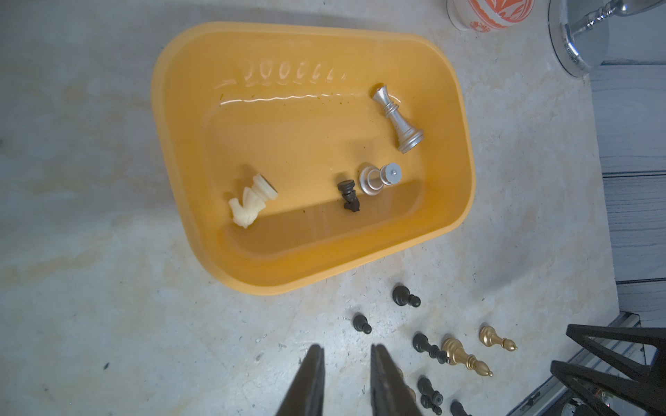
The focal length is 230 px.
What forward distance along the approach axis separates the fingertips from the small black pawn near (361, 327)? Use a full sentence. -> Counting only the direction the gripper points, the small black pawn near (361, 327) is ahead of the jaw tips by 101 millimetres.
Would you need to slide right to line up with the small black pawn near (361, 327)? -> Yes.
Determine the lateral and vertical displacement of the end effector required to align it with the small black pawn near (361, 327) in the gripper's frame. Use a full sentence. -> The sideways and vertical offset from the gripper's axis to the small black pawn near (361, 327) is 23 millimetres right and 111 millimetres down.
